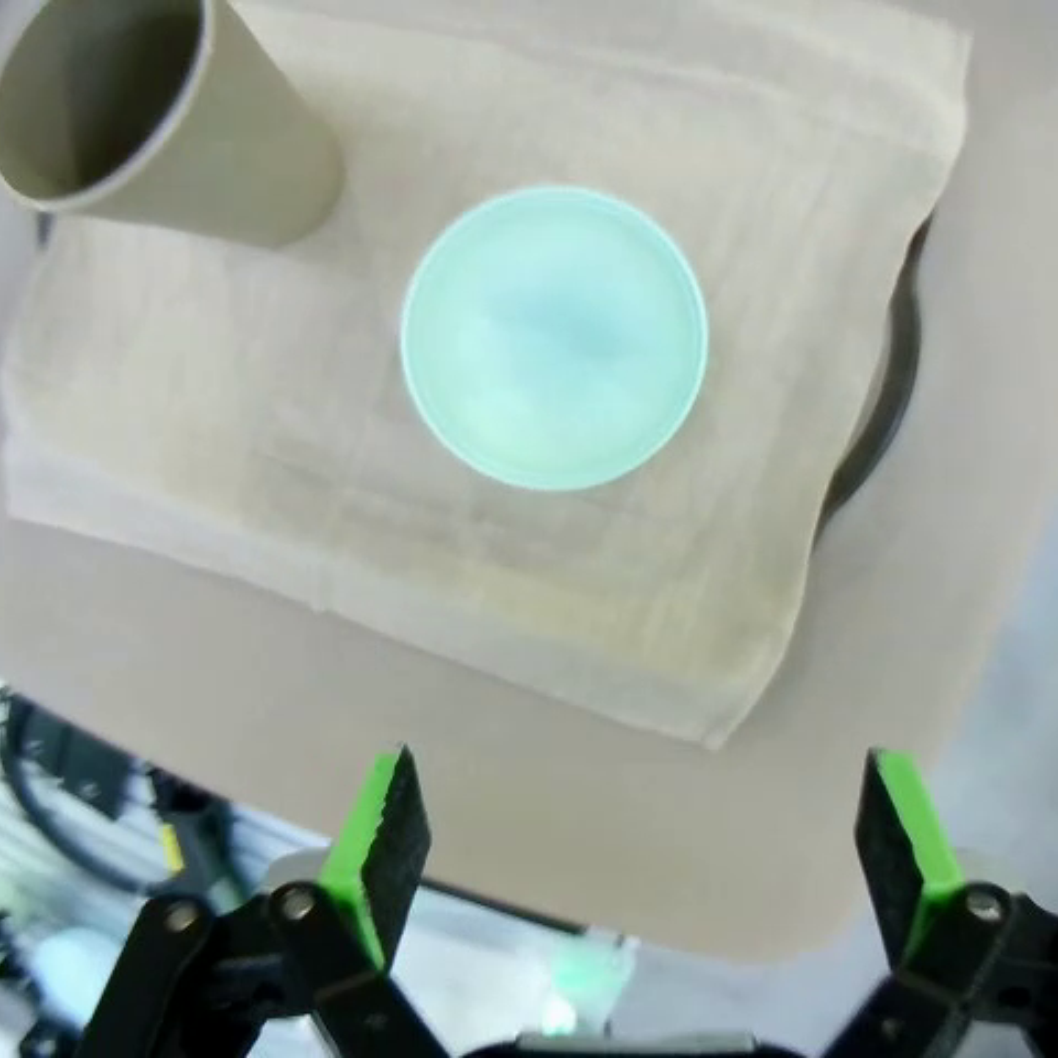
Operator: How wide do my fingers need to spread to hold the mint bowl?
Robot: 113 mm.
